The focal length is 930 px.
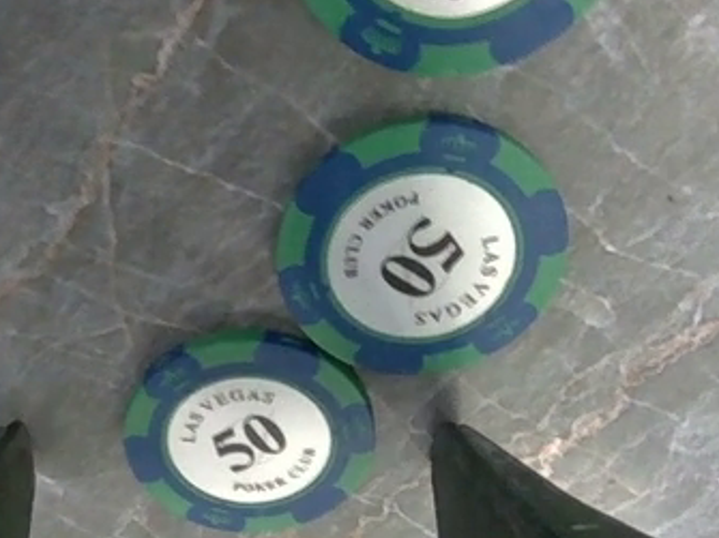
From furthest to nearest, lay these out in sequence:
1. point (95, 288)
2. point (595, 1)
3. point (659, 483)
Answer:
point (659, 483) > point (95, 288) > point (595, 1)

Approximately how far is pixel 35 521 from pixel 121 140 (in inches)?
2.91

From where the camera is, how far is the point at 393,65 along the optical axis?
114 millimetres

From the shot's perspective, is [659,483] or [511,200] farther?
[659,483]

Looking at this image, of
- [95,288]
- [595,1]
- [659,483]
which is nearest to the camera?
[595,1]

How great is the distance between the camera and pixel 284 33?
0.117 m

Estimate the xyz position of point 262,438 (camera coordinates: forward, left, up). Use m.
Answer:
(0.146, 0.016, -0.027)

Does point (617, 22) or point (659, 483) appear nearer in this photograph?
point (617, 22)

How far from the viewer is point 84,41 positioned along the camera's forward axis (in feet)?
0.378

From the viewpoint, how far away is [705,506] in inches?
6.45

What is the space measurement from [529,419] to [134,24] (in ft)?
0.280

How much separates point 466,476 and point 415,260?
0.101ft

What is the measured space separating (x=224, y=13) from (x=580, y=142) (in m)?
0.050

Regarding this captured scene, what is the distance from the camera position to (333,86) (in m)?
0.121

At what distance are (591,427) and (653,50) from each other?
0.199ft

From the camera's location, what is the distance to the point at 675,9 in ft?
0.396

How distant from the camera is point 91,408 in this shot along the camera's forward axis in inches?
5.65

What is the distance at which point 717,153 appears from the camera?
13.1cm

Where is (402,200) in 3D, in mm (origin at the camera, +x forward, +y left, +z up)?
(127, -5, 9)

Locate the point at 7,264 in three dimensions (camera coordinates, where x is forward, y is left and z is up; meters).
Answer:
(0.129, 0.051, 0.001)

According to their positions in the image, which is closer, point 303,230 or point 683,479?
point 303,230

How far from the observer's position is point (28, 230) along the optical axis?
12.7 cm

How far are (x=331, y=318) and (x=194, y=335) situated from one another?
0.021 metres
